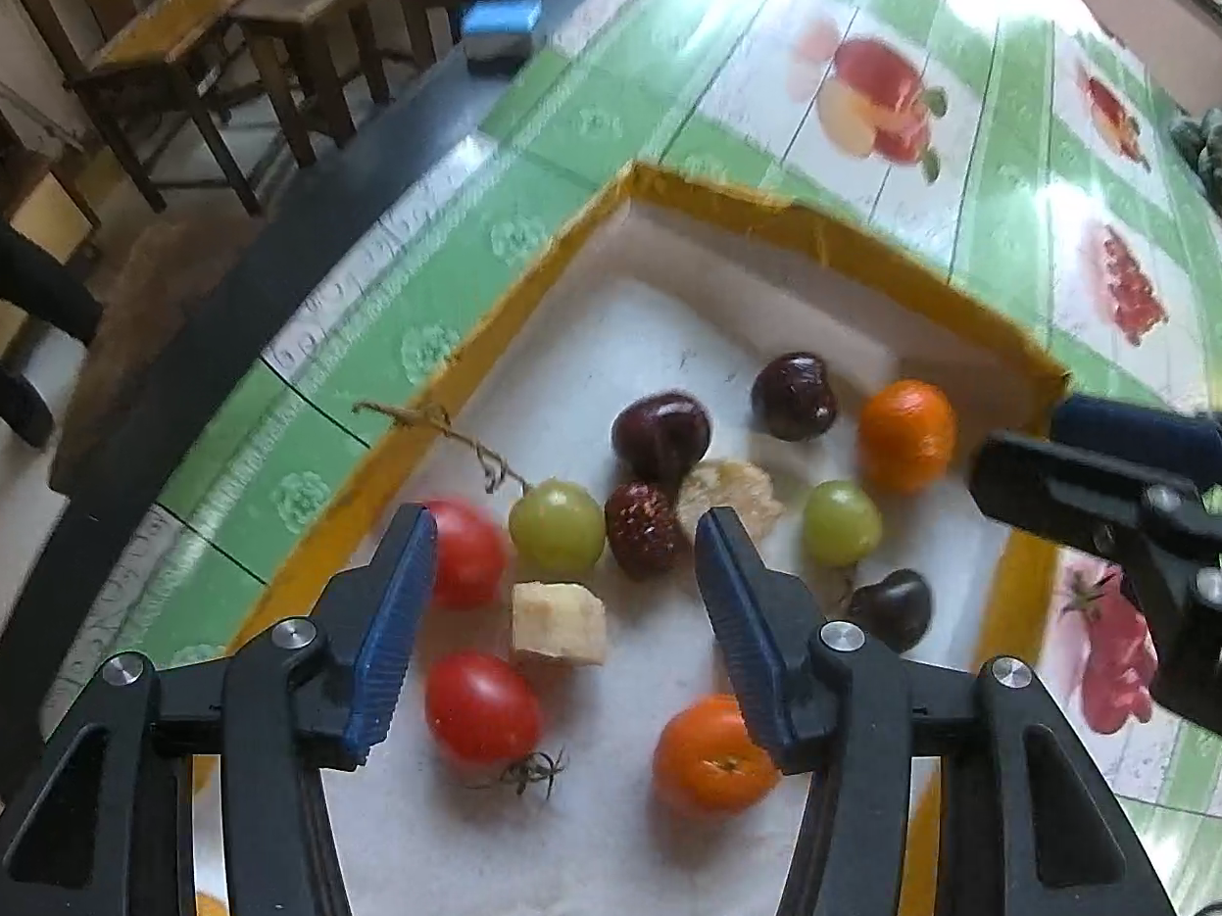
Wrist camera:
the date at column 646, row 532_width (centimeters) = 2
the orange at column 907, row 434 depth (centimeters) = 17
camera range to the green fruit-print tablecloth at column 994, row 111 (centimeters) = 27
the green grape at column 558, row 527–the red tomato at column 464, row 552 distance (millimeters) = 26
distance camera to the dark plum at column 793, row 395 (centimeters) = 18
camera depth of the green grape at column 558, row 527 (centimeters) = 16
